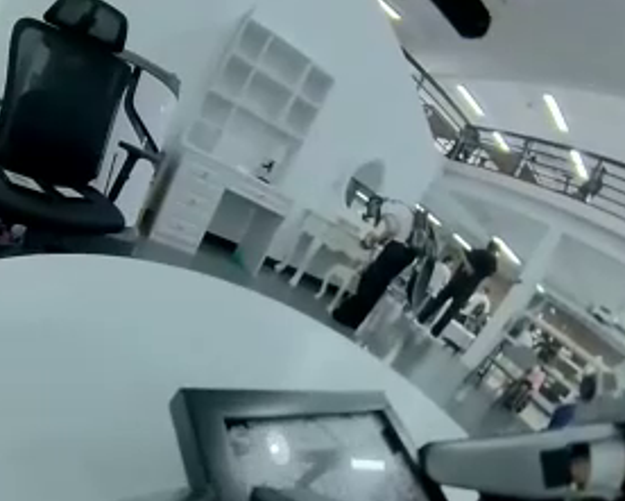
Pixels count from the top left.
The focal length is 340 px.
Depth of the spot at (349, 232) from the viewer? 3.43 m.
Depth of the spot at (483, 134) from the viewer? 6.44 m.
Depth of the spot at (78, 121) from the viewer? 1.18 m.
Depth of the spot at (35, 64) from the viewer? 0.99 m.
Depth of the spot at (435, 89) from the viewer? 5.82 m.
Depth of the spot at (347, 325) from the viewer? 3.21 m.
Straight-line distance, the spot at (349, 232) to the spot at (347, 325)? 0.90 m.
